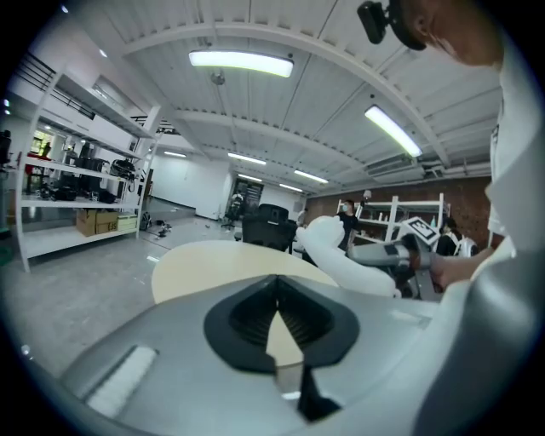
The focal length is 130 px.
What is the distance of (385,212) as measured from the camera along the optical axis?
266.4 cm

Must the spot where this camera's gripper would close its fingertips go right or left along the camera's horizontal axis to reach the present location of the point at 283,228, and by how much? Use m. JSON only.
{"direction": "right", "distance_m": 0.064}

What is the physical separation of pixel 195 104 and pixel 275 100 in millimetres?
1696

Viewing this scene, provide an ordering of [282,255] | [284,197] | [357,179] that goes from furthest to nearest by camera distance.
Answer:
[284,197]
[357,179]
[282,255]

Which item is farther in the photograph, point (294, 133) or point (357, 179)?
point (357, 179)

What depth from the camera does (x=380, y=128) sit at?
1.555 metres

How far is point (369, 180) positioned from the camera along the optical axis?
3.552m

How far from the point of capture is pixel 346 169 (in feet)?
11.426

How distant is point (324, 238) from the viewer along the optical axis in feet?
0.595

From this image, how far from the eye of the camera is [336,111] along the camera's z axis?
1.611 m

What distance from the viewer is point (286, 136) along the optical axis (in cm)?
249.7

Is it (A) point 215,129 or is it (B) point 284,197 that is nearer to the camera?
(A) point 215,129

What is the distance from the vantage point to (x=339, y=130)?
2.038 metres

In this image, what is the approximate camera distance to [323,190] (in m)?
5.569

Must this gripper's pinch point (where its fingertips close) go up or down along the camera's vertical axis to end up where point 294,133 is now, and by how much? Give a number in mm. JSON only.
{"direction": "up", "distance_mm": 1790}

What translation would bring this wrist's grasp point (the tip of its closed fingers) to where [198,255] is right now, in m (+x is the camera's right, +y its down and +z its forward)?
(-0.431, 0.185, 0.514)

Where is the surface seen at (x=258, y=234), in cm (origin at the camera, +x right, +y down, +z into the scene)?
(-14.9, 19.1, 110.0)

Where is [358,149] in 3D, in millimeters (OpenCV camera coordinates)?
(1857, -1416, 2384)

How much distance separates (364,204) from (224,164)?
16.596 feet

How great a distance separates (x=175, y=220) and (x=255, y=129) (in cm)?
347.4

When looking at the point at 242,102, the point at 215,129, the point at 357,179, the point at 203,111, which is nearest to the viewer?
the point at 242,102

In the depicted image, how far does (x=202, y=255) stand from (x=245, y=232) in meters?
0.472

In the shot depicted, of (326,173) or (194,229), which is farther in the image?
(326,173)

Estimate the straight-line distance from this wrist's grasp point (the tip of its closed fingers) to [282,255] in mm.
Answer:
956

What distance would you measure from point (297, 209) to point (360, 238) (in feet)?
11.015

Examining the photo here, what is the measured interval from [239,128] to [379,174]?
3.551 m

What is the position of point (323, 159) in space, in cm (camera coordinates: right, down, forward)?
(136.8, -153.3, 340.1)
